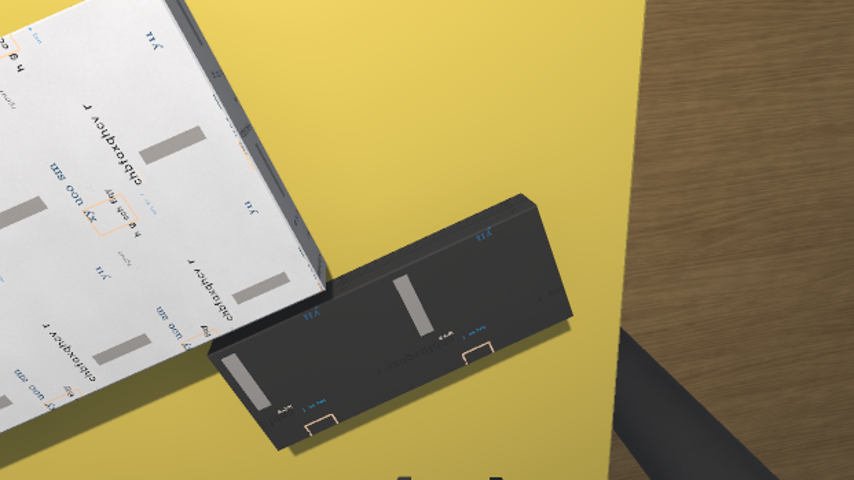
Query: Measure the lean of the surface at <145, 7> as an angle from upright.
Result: 90°
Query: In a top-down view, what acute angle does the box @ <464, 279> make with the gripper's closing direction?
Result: 22°
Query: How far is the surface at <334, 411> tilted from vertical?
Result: 90°
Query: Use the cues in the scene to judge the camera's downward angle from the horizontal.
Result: 69°
